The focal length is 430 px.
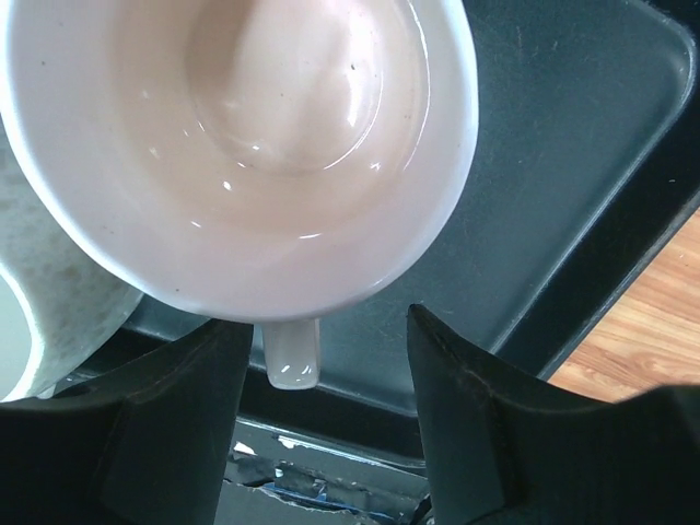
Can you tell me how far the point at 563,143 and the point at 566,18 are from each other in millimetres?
46

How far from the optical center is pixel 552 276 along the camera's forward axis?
200 mm

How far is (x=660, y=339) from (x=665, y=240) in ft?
0.283

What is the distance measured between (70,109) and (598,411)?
99 millimetres

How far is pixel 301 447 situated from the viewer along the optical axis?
253mm

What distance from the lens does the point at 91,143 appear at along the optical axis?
0.089 m

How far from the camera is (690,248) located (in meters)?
0.198

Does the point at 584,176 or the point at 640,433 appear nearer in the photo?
the point at 640,433

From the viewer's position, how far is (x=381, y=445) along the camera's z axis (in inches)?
8.78

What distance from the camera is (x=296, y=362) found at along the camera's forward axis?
0.123 meters

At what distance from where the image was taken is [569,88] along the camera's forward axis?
16.1 cm

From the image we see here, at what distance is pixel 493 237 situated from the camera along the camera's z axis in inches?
7.47

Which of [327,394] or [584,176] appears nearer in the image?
[584,176]

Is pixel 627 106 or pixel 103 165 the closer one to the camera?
pixel 103 165

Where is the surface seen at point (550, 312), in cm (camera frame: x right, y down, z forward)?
(9.6, 2.5, 20.0)

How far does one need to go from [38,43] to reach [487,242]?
0.552 ft

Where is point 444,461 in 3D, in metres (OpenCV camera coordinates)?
(0.021, 0.044, 0.093)
